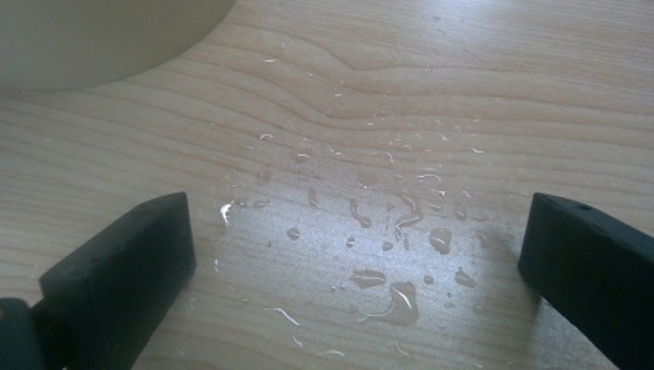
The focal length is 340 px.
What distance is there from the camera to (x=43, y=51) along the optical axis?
119 millimetres

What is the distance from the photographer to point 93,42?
0.400 feet

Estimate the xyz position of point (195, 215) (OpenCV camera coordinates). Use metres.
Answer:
(-0.045, 0.010, 0.114)

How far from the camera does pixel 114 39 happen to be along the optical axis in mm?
125

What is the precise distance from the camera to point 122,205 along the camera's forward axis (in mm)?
116

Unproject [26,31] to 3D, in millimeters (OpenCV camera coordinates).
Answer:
(-99, -51, 110)

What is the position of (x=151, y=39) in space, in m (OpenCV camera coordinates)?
(-0.069, -0.058, 0.133)

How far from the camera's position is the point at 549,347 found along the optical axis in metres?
0.10

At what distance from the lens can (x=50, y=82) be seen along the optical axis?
5.20 inches

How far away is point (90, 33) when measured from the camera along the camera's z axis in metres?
0.12

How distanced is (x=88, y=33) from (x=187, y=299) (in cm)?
10.0

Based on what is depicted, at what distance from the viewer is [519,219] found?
0.11 m

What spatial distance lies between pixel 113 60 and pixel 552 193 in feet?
0.56

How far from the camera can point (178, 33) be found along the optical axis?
0.14 m
